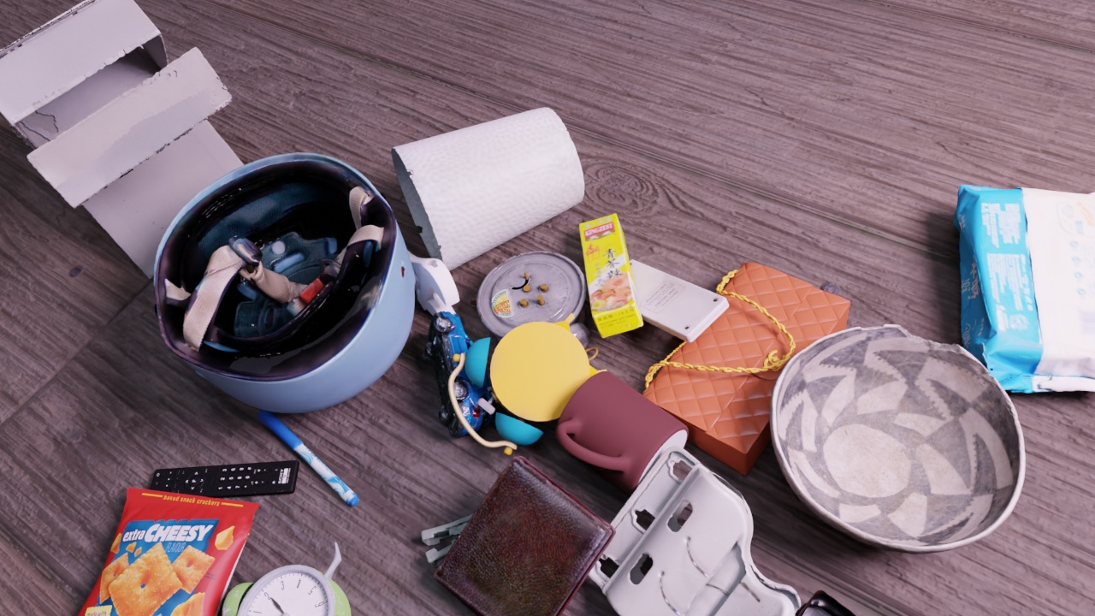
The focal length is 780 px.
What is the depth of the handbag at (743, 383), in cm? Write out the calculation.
Opposite edges: (798, 278), (689, 441)
Physical size: about 16.9 cm
Apparent size = sqrt((798 - 689)^2 + (441 - 278)^2) = 196 px
Depth = focal length * physical size / apparent size = 780 * 16.9 / 196 = 67.3 cm
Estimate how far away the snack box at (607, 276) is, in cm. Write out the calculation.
Opposite edges: (595, 219), (620, 333)
Physical size: about 11.1 cm
Apparent size = sqrt((620 - 595)^2 + (333 - 219)^2) = 117 px
Depth = focal length * physical size / apparent size = 780 * 11.1 / 117 = 74.0 cm
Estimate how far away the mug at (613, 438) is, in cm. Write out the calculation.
Opposite edges: (585, 380), (682, 447)
Physical size: about 9.5 cm
Apparent size = sqrt((682 - 585)^2 + (447 - 380)^2) = 118 px
Depth = focal length * physical size / apparent size = 780 * 9.5 / 118 = 62.8 cm
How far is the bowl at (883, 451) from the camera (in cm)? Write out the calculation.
Opposite edges: (771, 440), (1024, 442)
Physical size: about 19.4 cm
Apparent size = sqrt((1024 - 771)^2 + (442 - 440)^2) = 253 px
Depth = focal length * physical size / apparent size = 780 * 19.4 / 253 = 59.8 cm
